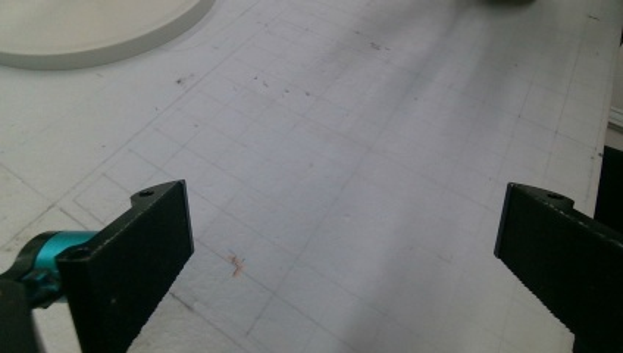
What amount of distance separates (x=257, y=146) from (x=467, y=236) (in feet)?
0.411

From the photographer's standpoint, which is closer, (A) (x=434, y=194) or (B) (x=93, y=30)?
(A) (x=434, y=194)

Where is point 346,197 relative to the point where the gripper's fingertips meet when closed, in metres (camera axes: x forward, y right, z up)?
(0.060, 0.009, -0.004)

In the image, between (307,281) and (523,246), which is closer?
(523,246)

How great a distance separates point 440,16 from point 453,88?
8.7 centimetres

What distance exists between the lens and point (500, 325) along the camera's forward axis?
5.54 inches

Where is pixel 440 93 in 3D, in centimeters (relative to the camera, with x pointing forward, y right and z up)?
(21.8, 8.8, 5.7)

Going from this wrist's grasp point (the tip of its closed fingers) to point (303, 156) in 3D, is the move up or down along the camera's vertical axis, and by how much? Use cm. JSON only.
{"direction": "up", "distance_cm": 1.9}

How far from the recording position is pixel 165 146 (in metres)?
0.188

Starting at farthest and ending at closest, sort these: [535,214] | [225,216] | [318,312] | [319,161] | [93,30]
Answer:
1. [93,30]
2. [319,161]
3. [225,216]
4. [318,312]
5. [535,214]

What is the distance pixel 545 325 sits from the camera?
141 mm

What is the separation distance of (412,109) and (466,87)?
48mm

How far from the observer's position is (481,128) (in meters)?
0.202

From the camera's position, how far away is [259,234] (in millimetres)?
161

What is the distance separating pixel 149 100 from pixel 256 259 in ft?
0.431

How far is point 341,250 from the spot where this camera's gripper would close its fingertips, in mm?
53

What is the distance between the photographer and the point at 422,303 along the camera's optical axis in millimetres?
145

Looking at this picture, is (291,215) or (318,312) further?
(291,215)

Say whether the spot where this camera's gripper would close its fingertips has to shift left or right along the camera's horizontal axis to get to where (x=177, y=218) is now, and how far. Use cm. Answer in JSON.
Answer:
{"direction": "left", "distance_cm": 4.8}

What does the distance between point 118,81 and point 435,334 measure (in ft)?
0.794

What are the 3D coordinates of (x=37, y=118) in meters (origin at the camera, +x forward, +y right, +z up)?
(0.197, -0.171, 0.036)

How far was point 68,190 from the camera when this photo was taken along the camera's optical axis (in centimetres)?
17.1

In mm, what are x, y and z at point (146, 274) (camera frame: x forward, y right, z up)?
(73, -38, -23)

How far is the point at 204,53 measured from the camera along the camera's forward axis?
23.4cm

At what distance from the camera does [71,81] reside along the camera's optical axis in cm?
21.5

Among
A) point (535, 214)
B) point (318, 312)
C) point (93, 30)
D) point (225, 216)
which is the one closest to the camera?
point (535, 214)

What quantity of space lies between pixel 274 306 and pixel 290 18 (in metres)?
0.221
